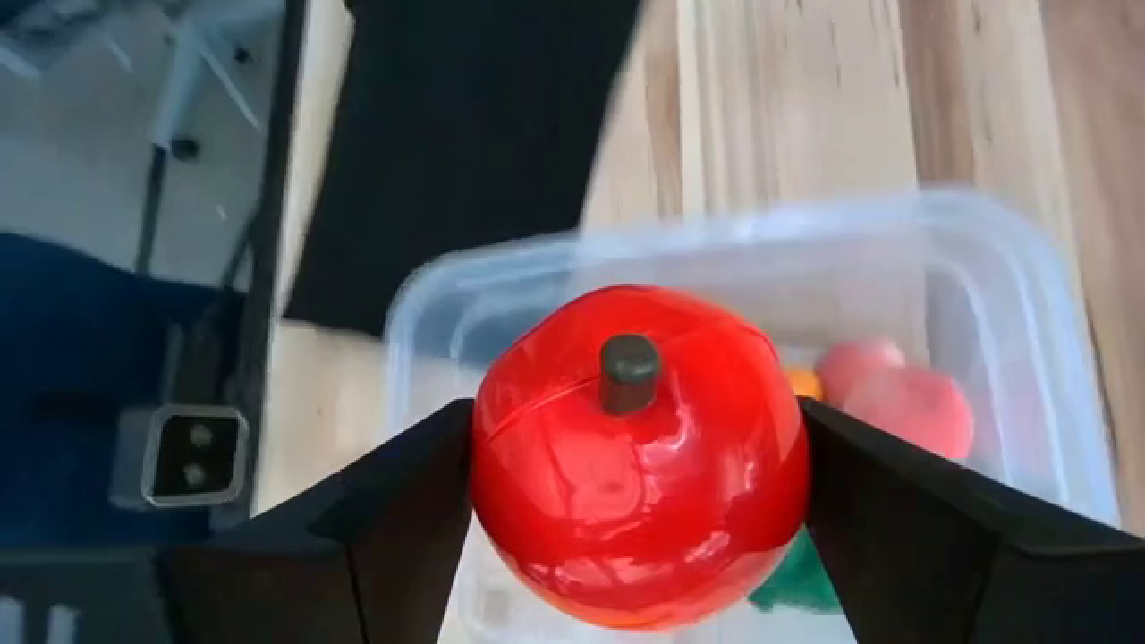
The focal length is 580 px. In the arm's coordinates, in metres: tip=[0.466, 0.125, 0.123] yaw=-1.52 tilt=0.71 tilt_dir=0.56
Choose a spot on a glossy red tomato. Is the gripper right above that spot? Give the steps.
Glossy red tomato: pixel (636, 455)
Spot straight below the gripper: (638, 423)
Error right in the picture ≈ 0.009 m
Error up in the picture ≈ -0.006 m
Picture right, in the arm's axes = (cos(yaw), sin(yaw)) = (cos(-1.52), sin(-1.52)) = (0.051, -0.999)
Picture up, in the arm's axes = (-sin(yaw), cos(yaw)) = (0.999, 0.051)
Move = error right × picture right + error up × picture up = 0.009 × (0.051, -0.999) + (-0.006) × (0.999, 0.051) = (-0.006, -0.009) m
New position = tip + move = (0.466, 0.125) + (-0.006, -0.009) = (0.460, 0.116) m
Length of the move = √((-0.006)² + (-0.009)²) = 0.011 m
Lined up (within 0.02 m)? 0.011 < 0.02, so yes
